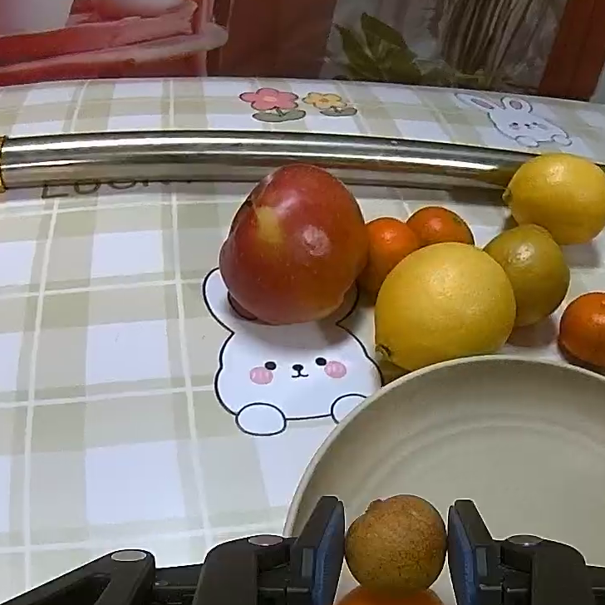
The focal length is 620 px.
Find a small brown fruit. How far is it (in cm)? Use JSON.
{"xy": [397, 543], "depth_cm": 14.3}
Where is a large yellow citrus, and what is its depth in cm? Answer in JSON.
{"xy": [445, 307], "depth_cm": 24.1}
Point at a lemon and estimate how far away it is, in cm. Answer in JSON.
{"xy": [559, 196], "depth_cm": 32.3}
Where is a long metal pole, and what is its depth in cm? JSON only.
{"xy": [254, 150], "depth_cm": 31.5}
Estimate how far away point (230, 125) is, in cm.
36.7
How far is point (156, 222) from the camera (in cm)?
29.4
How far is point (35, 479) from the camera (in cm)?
19.6
